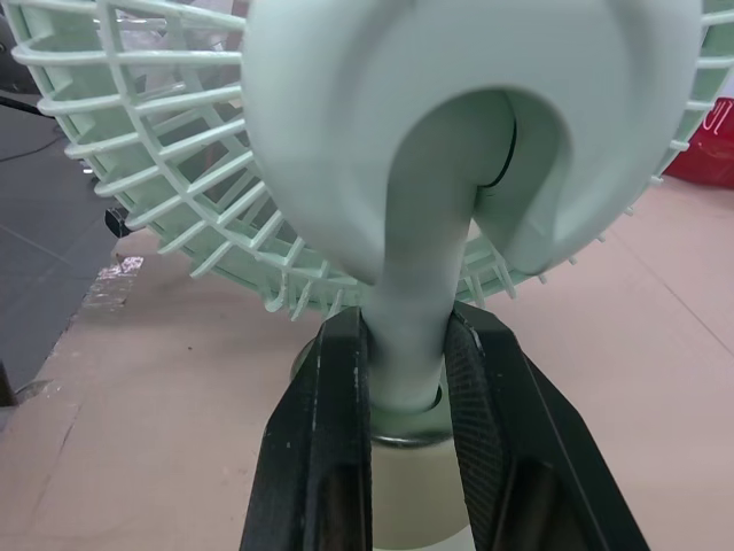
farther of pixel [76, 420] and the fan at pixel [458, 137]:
Pixel [76, 420].
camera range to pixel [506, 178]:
6.3 centimetres.
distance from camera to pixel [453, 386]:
8.4 centimetres.
